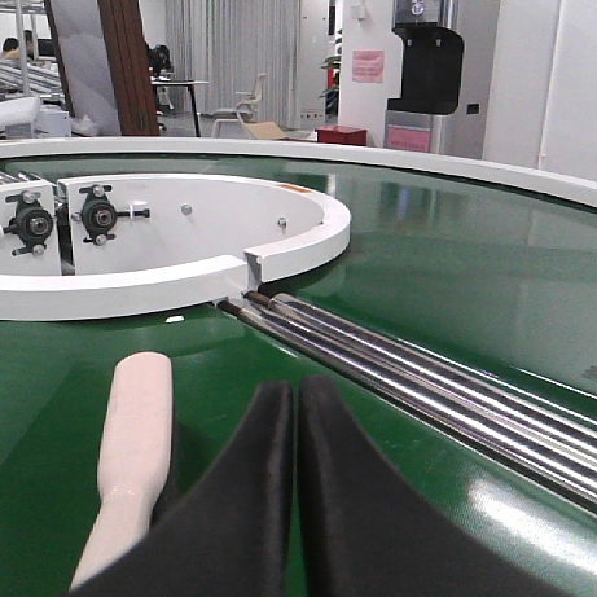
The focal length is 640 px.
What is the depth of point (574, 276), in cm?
78.4
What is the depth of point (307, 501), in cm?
9.8
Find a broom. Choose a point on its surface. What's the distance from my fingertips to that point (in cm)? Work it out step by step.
Where the fingertips would meet: at (291, 425), depth ~ 12.0 cm
Broom: at (134, 442), depth ~ 33.8 cm
Ahead = object depth - fingertip depth = 33.8 - 12.0 = 21.8 cm
Right of the fingertips ~ -8.3 cm
Down from the fingertips ~ 6.3 cm
Straight-line distance = sqrt(ahead**2 + right**2 + down**2) = sqrt(21.8**2 + (-8.3)**2 + 6.3**2) = 24.2 cm
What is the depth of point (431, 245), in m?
0.904
